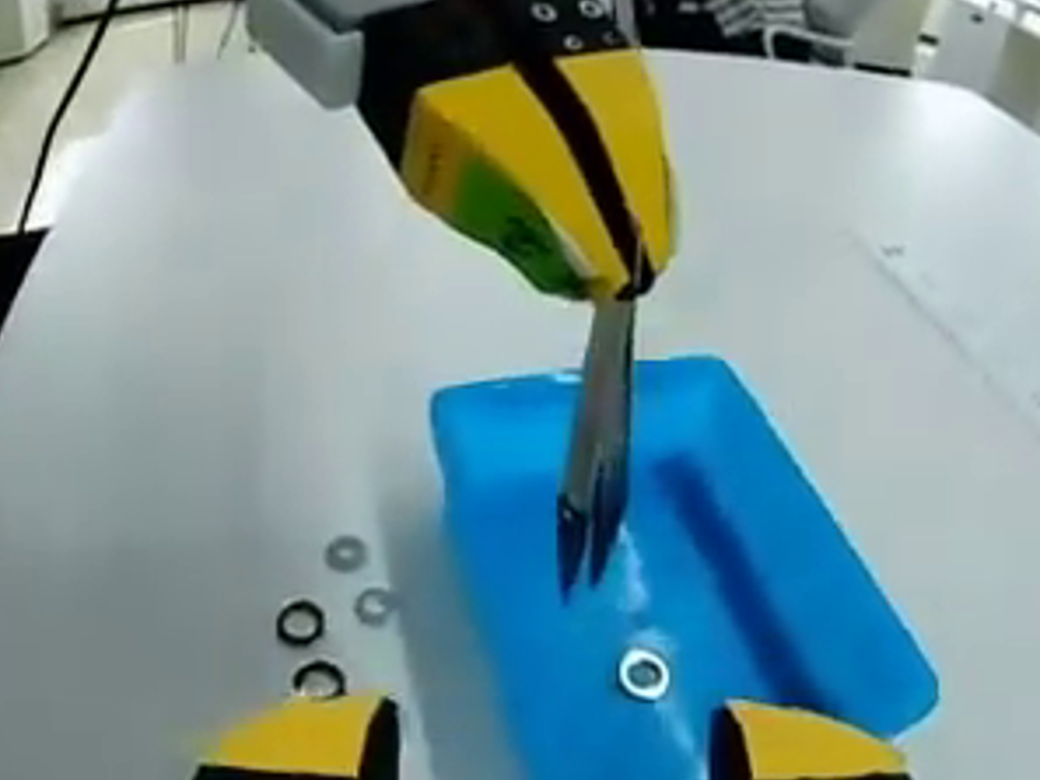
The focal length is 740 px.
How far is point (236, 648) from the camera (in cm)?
23.1
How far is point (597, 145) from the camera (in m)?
0.133
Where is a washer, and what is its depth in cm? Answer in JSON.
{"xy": [646, 676], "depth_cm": 24.1}
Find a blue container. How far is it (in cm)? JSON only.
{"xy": [733, 578], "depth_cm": 27.5}
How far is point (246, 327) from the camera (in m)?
0.364
